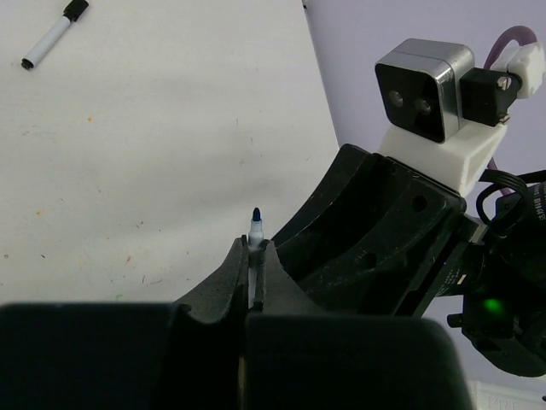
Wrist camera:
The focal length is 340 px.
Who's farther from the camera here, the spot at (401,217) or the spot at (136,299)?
spot at (136,299)
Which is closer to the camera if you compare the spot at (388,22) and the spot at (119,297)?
spot at (119,297)
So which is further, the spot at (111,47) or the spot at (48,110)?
spot at (111,47)
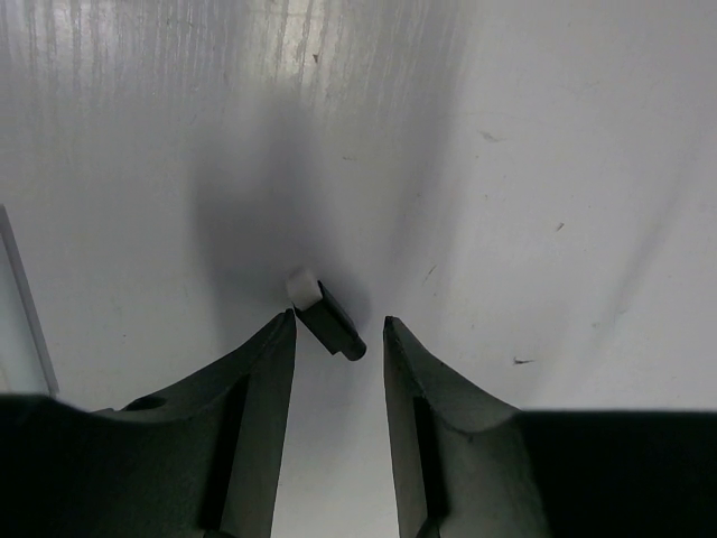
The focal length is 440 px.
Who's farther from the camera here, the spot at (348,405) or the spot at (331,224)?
spot at (348,405)
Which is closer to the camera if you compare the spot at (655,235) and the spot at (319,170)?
spot at (319,170)
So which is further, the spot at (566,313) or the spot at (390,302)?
spot at (566,313)
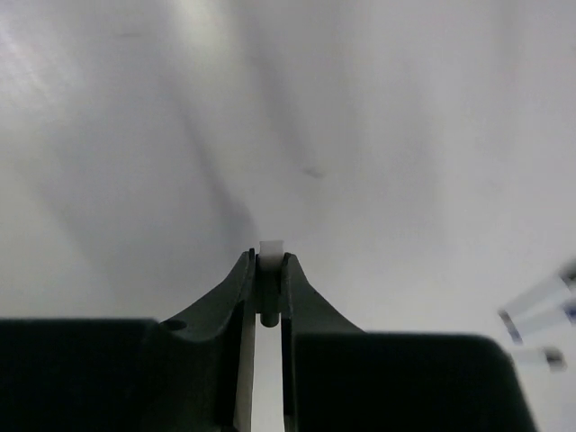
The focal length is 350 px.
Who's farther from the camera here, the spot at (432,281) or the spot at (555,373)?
spot at (555,373)
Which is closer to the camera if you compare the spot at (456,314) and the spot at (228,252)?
spot at (228,252)
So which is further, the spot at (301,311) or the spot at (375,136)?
spot at (375,136)
